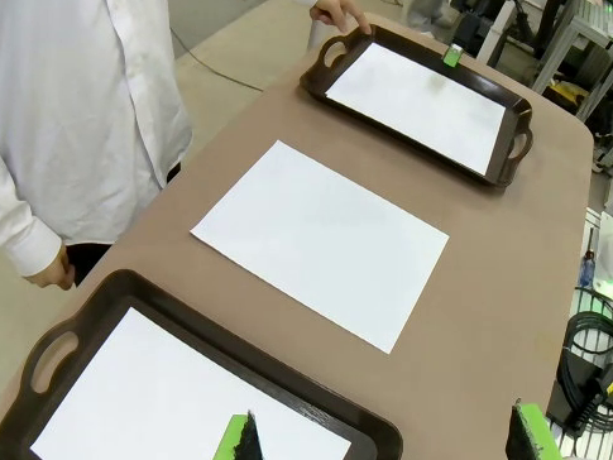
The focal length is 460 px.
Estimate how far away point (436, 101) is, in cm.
79.9
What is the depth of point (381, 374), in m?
0.534
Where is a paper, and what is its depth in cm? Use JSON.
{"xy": [327, 242], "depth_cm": 60.4}
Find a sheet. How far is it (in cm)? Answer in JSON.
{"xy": [449, 118], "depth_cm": 78.3}
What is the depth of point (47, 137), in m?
0.464
